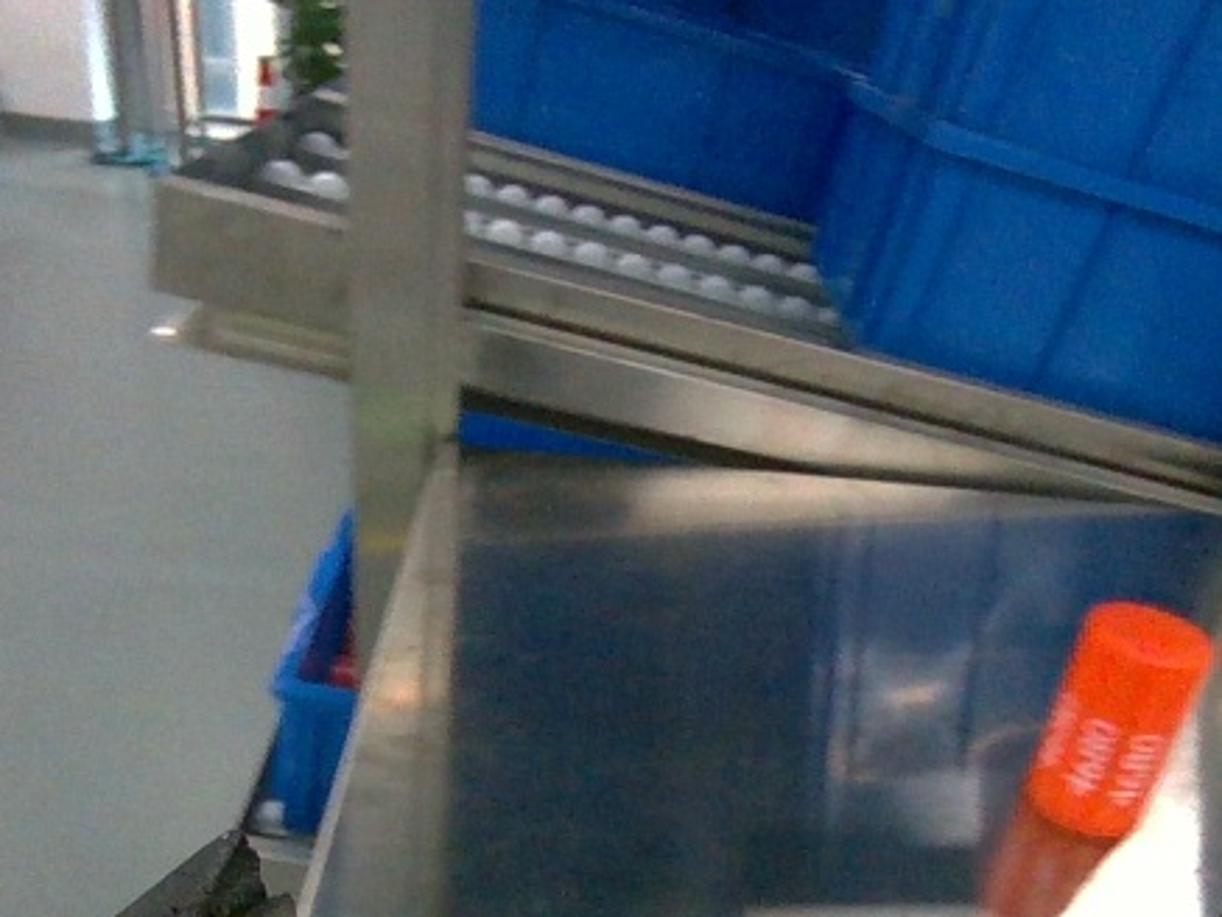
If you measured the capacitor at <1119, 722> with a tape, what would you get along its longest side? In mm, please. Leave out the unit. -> 93
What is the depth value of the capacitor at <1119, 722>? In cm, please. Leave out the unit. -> 41.7
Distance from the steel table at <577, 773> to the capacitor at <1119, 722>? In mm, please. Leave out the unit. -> 205
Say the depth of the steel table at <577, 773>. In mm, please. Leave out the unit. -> 444
